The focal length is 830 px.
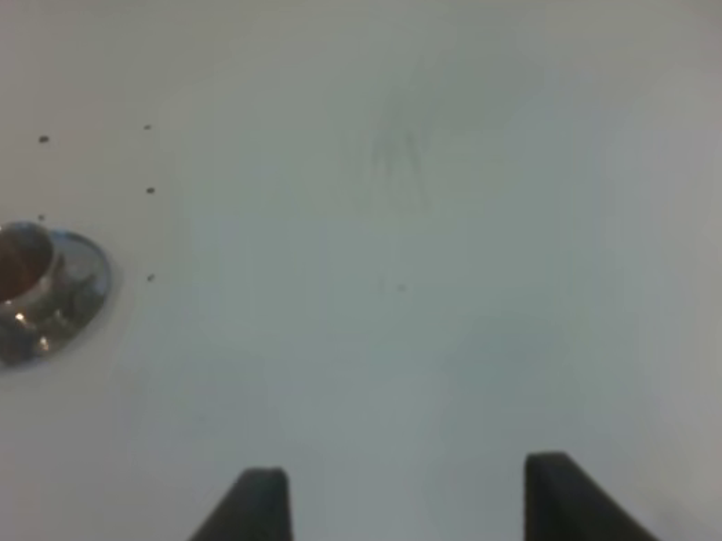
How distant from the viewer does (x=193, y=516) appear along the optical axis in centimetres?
28.0

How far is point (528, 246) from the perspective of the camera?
0.338m

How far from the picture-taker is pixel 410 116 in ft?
1.308

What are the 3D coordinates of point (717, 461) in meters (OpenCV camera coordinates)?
(0.115, 0.062, 0.270)

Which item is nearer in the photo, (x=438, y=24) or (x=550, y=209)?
(x=550, y=209)

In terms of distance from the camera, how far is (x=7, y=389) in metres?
0.323

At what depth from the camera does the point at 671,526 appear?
0.258 meters

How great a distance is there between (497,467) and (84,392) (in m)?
0.157

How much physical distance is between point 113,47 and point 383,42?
151mm

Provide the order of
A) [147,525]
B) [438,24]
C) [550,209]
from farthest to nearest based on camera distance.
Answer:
[438,24]
[550,209]
[147,525]

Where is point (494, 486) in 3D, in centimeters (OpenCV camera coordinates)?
(4.4, 7.1, 27.3)

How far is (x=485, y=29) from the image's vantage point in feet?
1.428

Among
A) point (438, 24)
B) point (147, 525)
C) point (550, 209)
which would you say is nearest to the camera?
point (147, 525)

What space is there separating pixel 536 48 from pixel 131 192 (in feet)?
0.688

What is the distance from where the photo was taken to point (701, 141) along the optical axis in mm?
365

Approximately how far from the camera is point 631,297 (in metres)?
0.316

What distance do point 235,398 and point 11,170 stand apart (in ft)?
0.606

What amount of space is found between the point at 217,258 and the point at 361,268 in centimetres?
6.3

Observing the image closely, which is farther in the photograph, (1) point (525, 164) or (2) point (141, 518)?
(1) point (525, 164)

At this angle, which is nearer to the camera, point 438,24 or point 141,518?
point 141,518

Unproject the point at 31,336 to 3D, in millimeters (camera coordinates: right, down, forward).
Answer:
(-129, 26, 329)

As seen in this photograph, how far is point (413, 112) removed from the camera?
400 mm

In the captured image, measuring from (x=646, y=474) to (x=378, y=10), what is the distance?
0.293 m
